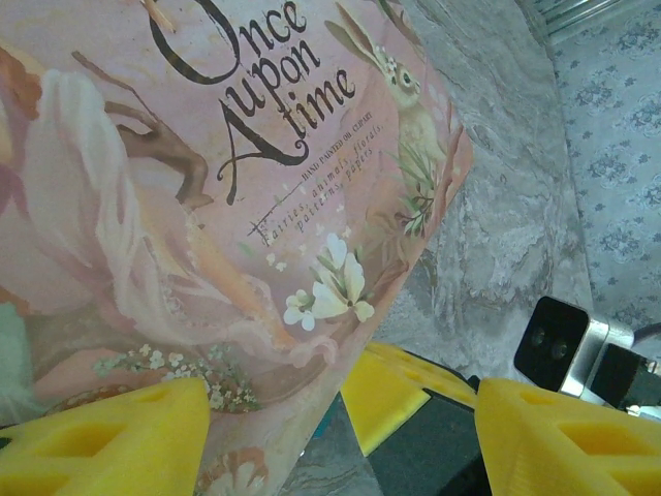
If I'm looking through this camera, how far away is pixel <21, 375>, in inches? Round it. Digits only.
3
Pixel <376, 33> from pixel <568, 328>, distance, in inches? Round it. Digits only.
5
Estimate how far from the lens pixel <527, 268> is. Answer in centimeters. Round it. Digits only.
44
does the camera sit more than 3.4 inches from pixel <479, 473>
Yes
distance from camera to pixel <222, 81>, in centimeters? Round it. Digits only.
12
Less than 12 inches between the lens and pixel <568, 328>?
Yes
